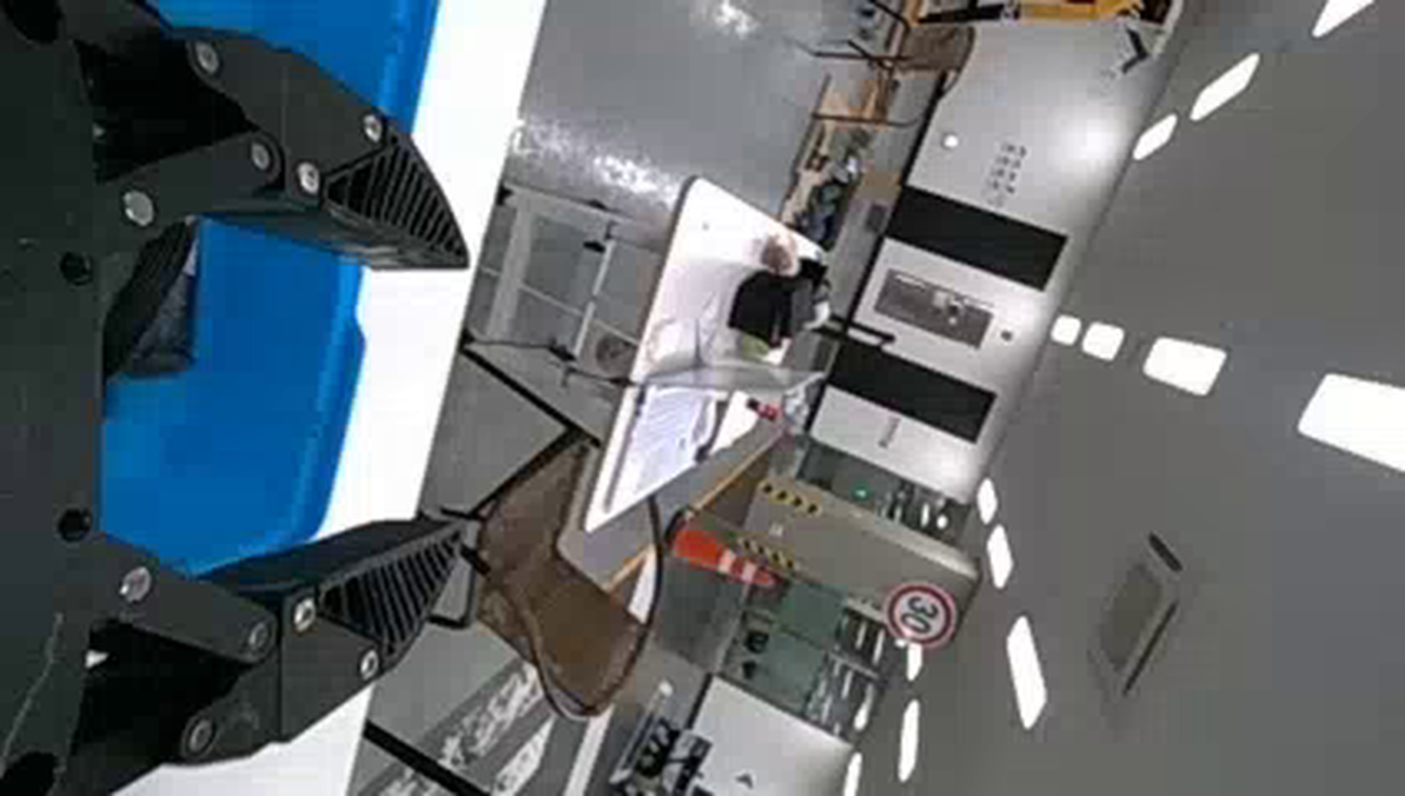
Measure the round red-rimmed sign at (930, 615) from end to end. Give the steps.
True size ≈ 46.7 cm
Edge pixels: (886, 615), (955, 615)
Size in pixels = 955 − 886 = 69 px
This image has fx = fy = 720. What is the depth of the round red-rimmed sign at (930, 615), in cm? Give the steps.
Depth = focal length × true size / size in pixels = 720 × 46.7 / 69 = 487.3 cm
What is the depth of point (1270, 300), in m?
3.73
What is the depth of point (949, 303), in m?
8.47
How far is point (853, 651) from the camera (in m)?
9.23
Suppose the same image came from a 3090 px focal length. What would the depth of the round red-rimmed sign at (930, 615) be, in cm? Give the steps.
Depth = focal length × true size / size in pixels = 3090 × 46.7 / 69 = 2091.3 cm
